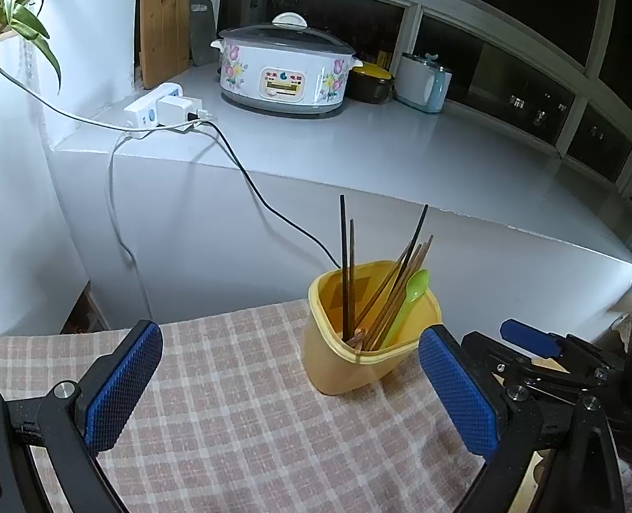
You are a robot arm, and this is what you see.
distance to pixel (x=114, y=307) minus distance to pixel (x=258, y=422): 257mm.
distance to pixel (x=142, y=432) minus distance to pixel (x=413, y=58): -468mm.
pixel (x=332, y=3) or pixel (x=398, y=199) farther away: Pixel (x=332, y=3).
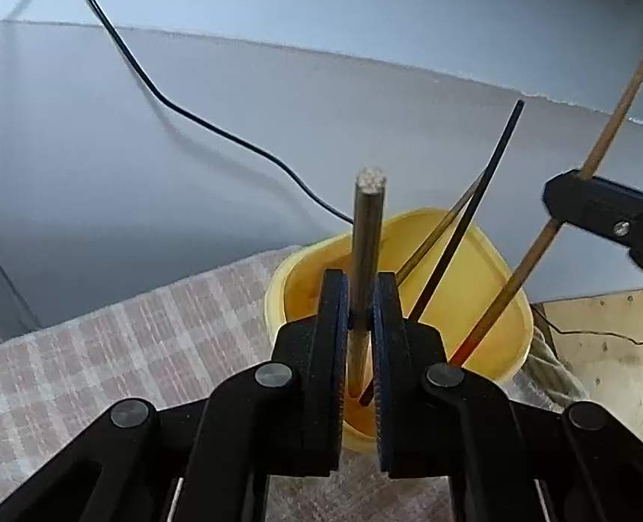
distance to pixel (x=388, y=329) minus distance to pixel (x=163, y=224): -301mm.
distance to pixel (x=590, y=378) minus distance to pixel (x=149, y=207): 300mm.
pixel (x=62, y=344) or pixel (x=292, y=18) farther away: Pixel (x=62, y=344).
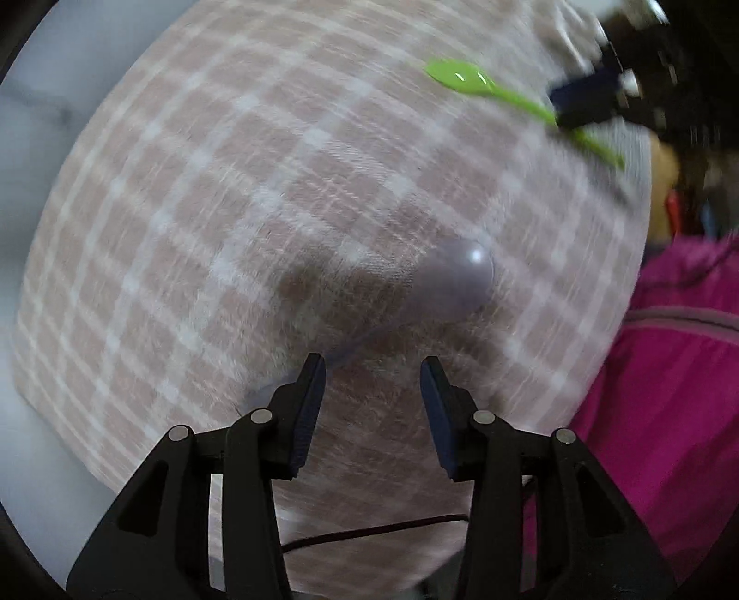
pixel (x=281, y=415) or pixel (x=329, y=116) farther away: Pixel (x=329, y=116).
